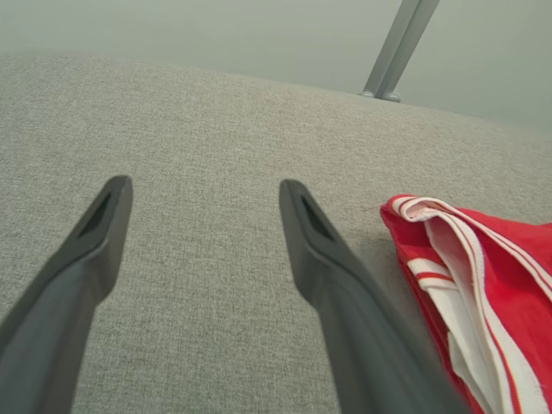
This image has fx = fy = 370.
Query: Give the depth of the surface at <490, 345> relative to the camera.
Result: 19.4 cm.
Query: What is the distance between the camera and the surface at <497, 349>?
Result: 19.4 cm.
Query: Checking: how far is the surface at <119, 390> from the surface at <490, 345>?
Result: 16.9 cm.
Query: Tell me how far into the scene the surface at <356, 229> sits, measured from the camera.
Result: 26.8 cm.
